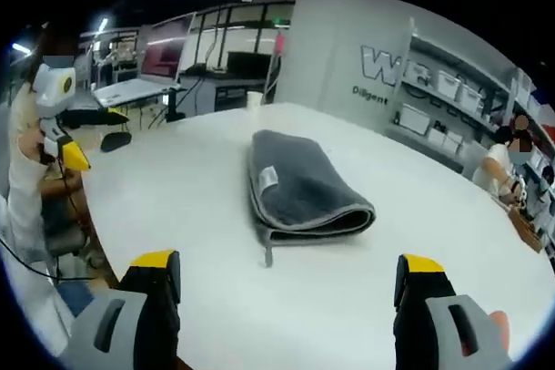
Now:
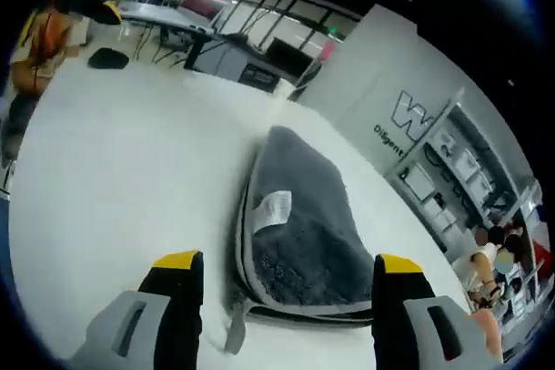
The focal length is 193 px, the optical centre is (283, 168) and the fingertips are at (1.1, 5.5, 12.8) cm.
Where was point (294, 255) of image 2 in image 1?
[289, 199]
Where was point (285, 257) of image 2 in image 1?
[283, 200]
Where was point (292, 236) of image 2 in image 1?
[284, 189]
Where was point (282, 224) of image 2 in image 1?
[275, 184]
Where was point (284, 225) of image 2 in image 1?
[276, 185]
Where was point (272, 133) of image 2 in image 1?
[254, 138]
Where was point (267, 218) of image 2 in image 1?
[264, 184]
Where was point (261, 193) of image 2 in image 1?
[258, 175]
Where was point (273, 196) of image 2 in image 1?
[263, 172]
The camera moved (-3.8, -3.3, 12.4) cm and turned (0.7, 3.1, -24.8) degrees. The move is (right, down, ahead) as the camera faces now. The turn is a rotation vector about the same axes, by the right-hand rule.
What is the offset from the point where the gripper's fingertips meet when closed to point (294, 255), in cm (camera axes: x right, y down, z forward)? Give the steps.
Same point in image 1: (289, 199)
Lens distortion: too large to triangulate
Estimated depth ~ 15.5 cm
Right of the camera ~ 1.0 cm
Down from the camera ~ 7.6 cm
From the fingertips = (right, down, depth) - fingertips = (1.0, 7.6, 15.5) - (1.1, 5.5, 12.8) = (-0.1, 2.1, 2.7) cm
Between the fingers? no
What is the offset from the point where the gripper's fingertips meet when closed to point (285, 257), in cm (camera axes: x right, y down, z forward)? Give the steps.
Same point in image 1: (283, 200)
Lens distortion: too large to triangulate
Estimated depth ~ 15.1 cm
Right of the camera ~ 0.2 cm
Down from the camera ~ 7.5 cm
From the fingertips = (right, down, depth) - fingertips = (0.2, 7.5, 15.1) - (1.1, 5.5, 12.8) = (-0.9, 2.0, 2.3) cm
Between the fingers? no
